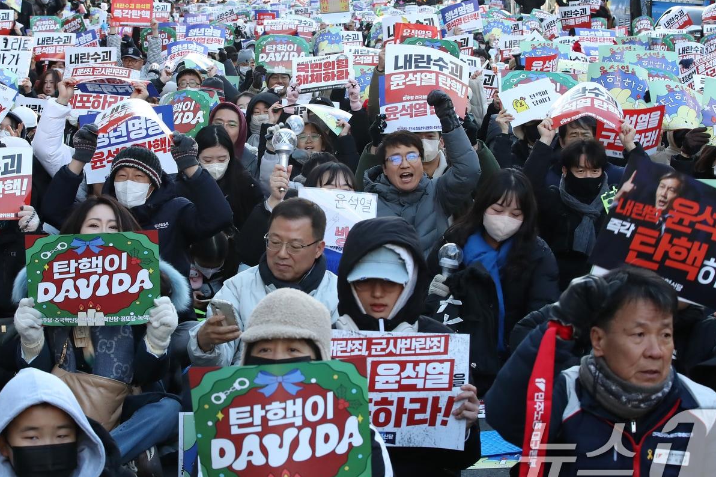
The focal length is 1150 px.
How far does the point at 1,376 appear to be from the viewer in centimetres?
648

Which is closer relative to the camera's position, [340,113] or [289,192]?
[289,192]

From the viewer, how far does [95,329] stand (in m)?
4.83

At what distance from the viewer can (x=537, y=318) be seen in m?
4.21

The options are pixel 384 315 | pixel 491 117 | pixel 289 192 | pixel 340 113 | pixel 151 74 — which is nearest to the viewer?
pixel 384 315

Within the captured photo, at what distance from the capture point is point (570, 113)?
7329 millimetres

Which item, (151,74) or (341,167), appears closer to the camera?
(341,167)

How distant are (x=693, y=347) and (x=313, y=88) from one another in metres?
6.32

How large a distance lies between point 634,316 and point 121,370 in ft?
7.85

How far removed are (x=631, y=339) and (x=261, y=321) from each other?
1.06 meters

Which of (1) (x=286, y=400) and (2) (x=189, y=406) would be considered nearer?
(1) (x=286, y=400)

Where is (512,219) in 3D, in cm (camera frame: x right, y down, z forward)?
(71, -9, 532)

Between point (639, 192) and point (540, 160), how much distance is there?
9.37 feet

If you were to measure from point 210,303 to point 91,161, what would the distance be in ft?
8.90

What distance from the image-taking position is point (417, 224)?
20.6 feet

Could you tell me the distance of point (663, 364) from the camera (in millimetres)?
3183

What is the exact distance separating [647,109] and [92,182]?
3.98 m

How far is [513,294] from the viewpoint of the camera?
5260 mm

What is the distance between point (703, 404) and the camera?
10.5 feet

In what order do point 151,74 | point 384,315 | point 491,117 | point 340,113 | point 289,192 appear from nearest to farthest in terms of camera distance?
point 384,315, point 289,192, point 340,113, point 491,117, point 151,74

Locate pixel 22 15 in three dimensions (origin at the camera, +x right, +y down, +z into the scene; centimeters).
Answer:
(-712, -473, 2421)

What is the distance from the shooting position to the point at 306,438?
9.98 feet

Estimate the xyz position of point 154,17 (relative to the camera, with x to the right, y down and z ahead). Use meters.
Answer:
(-3.88, -4.21, 21.77)
